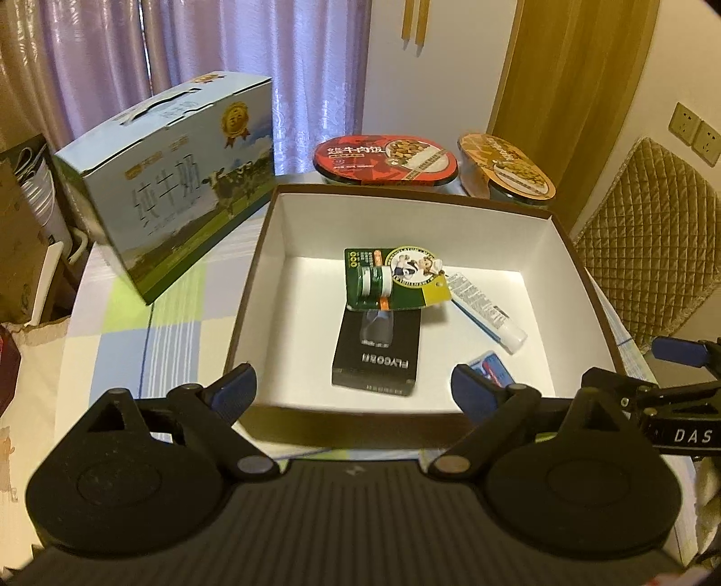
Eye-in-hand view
What's the length of the vector from the point at (314, 172) to the point at (504, 239)? Answer in cm. Reply in plain English.
The vector from the point at (314, 172) to the point at (504, 239) has a length of 35.3 centimetres.
Distance of the point at (578, 164) from the lens? Answer in cm. Reply in plain English.
As far as I can tell, the point at (578, 164) is 74.7 centimetres from the camera.
The point at (100, 136) or the point at (68, 257): which one is farther away from the camera? Reply in plain English.
Of the point at (100, 136) and the point at (68, 257), the one farther from the camera is the point at (68, 257).
What's the z-distance of the point at (314, 172) from the camera? Answer in cm. Reply in plain English.
In this image, the depth of the point at (314, 172) is roughly 58.5 centimetres.
